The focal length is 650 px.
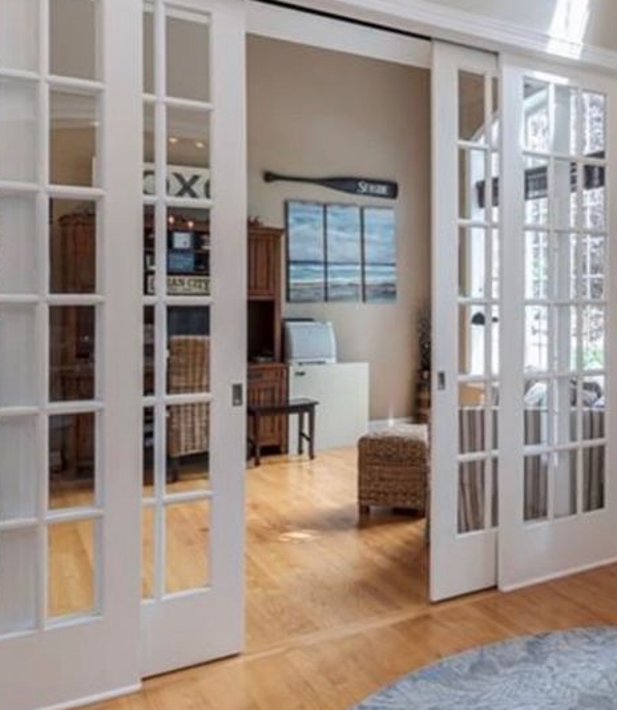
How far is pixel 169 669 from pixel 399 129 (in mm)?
5334

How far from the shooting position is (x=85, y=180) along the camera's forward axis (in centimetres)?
193

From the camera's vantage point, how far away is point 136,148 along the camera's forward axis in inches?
77.8

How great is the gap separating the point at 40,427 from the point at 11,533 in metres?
0.32

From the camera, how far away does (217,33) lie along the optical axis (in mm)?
2122

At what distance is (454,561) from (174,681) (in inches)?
48.3

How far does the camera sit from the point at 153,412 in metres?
2.12

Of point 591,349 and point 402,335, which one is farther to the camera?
point 402,335

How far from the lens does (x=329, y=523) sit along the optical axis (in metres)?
3.80

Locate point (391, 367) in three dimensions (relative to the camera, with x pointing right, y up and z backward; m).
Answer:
(0.77, -0.10, -6.29)

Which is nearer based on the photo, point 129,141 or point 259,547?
point 129,141

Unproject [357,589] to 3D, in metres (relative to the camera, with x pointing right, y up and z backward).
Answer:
(0.20, -1.00, -2.93)

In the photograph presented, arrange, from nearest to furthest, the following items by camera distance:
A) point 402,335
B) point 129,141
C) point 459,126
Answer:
point 129,141 → point 459,126 → point 402,335

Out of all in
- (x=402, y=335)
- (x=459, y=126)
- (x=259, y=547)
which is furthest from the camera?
(x=402, y=335)

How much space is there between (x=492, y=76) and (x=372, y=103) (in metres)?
3.60

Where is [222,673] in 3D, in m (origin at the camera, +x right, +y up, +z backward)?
(-0.29, -1.05, -2.25)

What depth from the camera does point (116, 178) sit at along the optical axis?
1.95 meters

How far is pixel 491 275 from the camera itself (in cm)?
281

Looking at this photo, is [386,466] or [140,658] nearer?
[140,658]

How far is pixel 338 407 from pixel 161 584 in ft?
11.7

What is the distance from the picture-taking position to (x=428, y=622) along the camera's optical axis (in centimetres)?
265

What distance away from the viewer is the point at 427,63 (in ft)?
9.17

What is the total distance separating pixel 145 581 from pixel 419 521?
2019 mm
